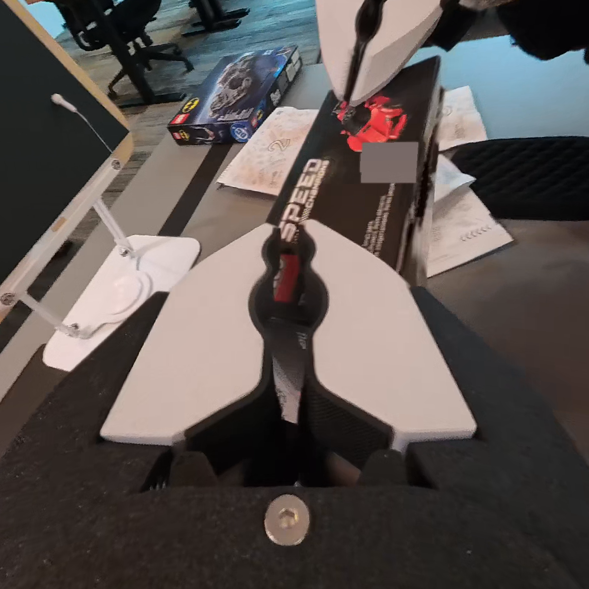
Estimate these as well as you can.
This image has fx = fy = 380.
From the viewpoint of this photo, point (x=113, y=44) is 216.5 cm away.
Seen from the camera, point (x=305, y=10) lies further off than point (x=156, y=350) by about 255.0 cm.
The estimated depth of point (x=261, y=117) from the camera is 66.0 cm.
Between point (x=405, y=46) and point (x=443, y=444), the lens is nearest to point (x=443, y=444).
In camera coordinates, point (x=577, y=381) has a depth of 33.4 cm.
